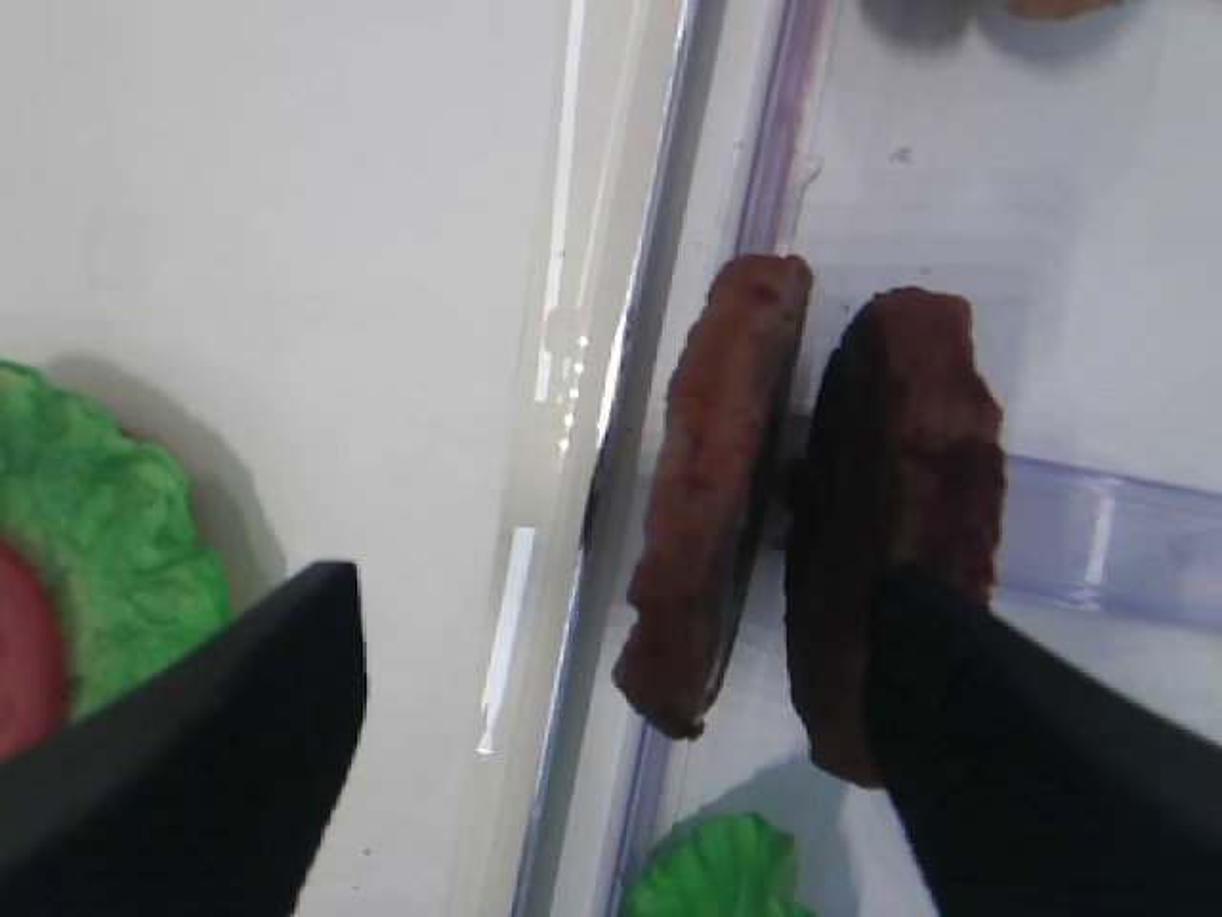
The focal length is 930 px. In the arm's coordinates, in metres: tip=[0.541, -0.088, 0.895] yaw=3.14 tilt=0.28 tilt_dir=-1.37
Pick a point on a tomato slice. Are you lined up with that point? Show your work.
Tomato slice: pixel (31, 644)
Going straight down, the gripper lands at: (621, 569)
Offset right in the picture ≈ -0.134 m
Offset up in the picture ≈ -0.033 m
Picture right, in the arm's axes = (cos(yaw), sin(yaw)) = (cos(3.14), sin(3.14)) = (-1.000, 0.002)
Picture up, in the arm's axes = (-sin(yaw), cos(yaw)) = (-0.002, -1.000)
Move = offset right × picture right + offset up × picture up = -0.134 × (-1.000, 0.002) + (-0.033) × (-0.002, -1.000) = (0.134, 0.033) m
Goal = tip + move = (0.541, -0.088) + (0.134, 0.033) = (0.675, -0.055) m
Distance to move = √(0.134² + 0.033²) = 0.138 m
Lined up (within 0.02 m)? 0.138 ≥ 0.02, so no
